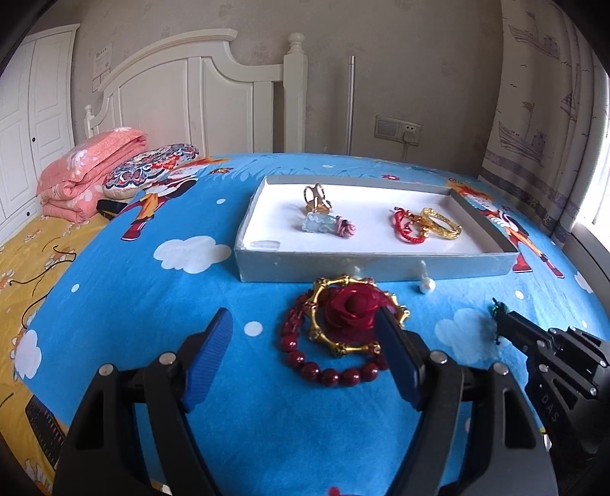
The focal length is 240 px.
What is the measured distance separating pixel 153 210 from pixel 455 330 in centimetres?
39.7

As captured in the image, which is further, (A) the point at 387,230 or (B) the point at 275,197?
(B) the point at 275,197

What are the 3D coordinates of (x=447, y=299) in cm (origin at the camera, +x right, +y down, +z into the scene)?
(12.7, 4.2, 17.7)

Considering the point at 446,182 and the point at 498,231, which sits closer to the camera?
the point at 498,231

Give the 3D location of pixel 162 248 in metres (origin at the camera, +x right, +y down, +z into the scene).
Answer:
(-0.156, -0.004, 0.225)

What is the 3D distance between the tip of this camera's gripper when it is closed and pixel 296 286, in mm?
60

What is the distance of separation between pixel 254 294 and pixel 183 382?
11.9cm

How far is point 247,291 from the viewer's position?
0.18m

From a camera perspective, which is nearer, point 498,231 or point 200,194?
point 498,231

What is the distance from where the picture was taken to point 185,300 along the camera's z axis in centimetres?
17.1

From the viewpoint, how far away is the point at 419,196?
0.32m

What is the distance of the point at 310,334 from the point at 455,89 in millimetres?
973

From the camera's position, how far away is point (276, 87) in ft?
2.36

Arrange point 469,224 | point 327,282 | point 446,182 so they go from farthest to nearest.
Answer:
point 446,182 → point 469,224 → point 327,282

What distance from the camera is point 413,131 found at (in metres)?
0.73

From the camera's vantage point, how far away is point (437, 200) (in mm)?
325

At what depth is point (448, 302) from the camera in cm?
17.4

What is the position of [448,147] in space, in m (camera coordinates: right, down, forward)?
(0.561, -0.406, 0.728)

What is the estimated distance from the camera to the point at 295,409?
11.0 cm

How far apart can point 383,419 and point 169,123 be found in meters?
1.24

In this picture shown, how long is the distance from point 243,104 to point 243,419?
967 mm

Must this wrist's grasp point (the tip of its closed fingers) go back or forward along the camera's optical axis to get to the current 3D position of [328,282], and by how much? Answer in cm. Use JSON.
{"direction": "forward", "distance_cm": 4.0}

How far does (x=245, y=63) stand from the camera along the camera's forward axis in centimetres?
70.4

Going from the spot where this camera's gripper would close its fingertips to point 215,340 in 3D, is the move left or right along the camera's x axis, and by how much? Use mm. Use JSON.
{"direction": "left", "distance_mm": 38}

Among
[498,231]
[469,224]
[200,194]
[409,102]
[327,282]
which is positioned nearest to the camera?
[327,282]

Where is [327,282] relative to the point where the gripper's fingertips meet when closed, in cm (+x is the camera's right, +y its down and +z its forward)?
(1.7, -1.2, 3.9)

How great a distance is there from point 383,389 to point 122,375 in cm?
13.6
